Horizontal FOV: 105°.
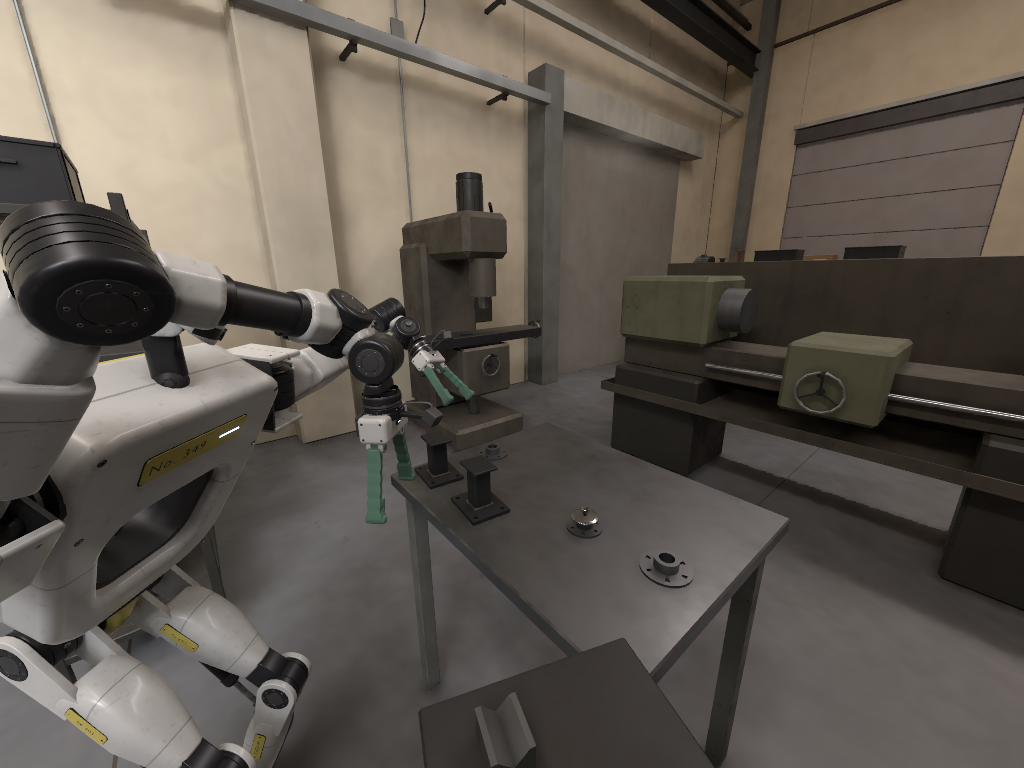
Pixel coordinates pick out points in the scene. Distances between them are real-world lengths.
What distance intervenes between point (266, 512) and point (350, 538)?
709 mm

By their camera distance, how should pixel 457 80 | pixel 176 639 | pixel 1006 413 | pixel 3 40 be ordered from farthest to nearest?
pixel 457 80 > pixel 3 40 > pixel 1006 413 > pixel 176 639

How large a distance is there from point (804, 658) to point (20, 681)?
2316 mm

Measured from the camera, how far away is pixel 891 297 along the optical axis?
240.6cm

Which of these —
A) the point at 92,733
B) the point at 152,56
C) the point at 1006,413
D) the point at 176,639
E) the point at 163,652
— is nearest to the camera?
the point at 92,733

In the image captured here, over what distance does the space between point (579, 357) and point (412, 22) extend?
14.093ft

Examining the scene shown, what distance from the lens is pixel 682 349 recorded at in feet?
9.549

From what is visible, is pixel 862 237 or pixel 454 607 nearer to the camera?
pixel 454 607

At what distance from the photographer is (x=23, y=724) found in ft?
4.519

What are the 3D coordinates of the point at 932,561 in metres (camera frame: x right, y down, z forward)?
(2.225, 0.939, 2.092)

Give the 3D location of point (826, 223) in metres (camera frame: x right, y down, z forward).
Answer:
(5.157, -2.632, 6.484)

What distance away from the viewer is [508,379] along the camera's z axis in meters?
3.625

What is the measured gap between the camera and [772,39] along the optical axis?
6452mm

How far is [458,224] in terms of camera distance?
303.1 centimetres

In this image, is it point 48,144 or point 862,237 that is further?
point 862,237

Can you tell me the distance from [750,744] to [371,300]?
4.010 meters

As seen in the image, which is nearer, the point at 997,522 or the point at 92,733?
the point at 92,733

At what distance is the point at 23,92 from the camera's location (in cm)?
240.0

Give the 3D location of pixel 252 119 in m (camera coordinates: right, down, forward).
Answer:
(-1.895, -1.932, 2.888)

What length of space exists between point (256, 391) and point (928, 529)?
3470mm

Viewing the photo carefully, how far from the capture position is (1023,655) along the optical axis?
1.583 meters

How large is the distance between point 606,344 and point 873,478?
3948mm

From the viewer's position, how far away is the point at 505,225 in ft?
10.489
